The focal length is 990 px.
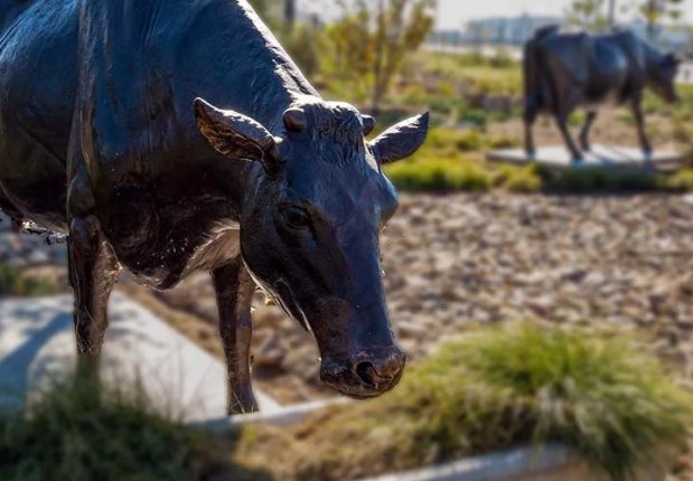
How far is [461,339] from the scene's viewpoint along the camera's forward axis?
7.36 m

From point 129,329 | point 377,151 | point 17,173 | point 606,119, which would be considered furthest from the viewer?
point 606,119

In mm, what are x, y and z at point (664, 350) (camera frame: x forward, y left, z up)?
(9904, -3215, -1117)

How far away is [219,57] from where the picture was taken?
1.21m

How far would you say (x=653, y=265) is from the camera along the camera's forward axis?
1259 centimetres

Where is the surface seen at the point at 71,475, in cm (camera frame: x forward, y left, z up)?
(502, 136, -117)

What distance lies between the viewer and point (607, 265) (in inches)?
496

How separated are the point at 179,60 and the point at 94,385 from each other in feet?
13.6

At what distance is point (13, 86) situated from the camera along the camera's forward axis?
1.33 meters

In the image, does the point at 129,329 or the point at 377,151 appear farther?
the point at 129,329

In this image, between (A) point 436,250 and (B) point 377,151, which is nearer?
(B) point 377,151

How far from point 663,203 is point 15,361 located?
11584 mm

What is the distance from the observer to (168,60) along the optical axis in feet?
4.08

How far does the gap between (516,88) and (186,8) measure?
35.2 meters

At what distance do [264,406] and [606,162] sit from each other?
1263cm

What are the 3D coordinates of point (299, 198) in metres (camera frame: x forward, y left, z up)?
(1.01, 0.05, 0.04)

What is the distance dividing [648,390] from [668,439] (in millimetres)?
344

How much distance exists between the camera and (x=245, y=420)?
6.40 m

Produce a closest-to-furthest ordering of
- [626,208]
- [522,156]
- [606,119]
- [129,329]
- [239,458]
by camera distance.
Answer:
[239,458] < [129,329] < [626,208] < [522,156] < [606,119]

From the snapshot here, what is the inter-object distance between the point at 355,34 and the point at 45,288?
50.8 feet

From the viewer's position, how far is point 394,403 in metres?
6.57

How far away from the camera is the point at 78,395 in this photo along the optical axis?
553cm

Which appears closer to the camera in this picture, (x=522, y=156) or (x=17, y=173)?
(x=17, y=173)
